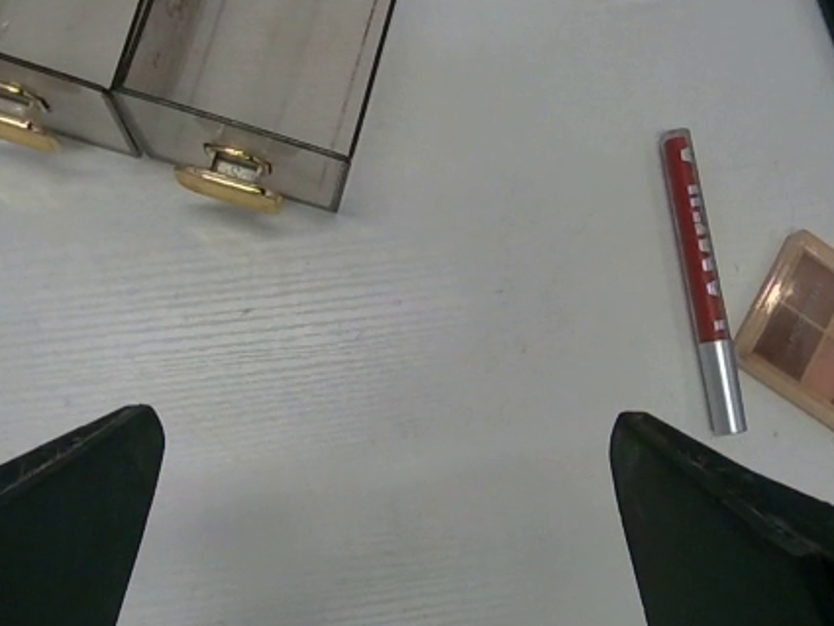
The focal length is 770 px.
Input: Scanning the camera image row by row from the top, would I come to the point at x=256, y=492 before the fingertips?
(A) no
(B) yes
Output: (A)
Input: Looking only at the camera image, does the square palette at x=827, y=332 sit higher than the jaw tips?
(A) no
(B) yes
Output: (B)
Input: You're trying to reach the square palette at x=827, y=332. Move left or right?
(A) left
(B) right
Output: (B)
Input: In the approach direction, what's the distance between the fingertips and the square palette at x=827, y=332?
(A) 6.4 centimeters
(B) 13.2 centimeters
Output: (B)
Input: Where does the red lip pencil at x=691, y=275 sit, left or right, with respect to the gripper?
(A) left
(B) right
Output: (B)
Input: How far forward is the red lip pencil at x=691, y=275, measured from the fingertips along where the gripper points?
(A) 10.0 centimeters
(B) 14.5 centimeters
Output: (B)
